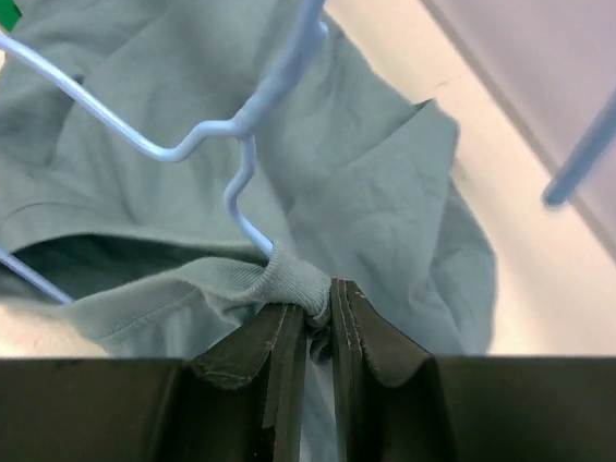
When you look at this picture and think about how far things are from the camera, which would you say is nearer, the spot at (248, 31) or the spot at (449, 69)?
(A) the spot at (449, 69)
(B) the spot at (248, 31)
(B) the spot at (248, 31)
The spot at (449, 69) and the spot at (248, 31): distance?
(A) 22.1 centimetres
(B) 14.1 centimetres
(A) 22.1 centimetres
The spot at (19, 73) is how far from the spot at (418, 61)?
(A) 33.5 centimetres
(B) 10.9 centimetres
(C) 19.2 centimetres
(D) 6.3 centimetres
(A) 33.5 centimetres
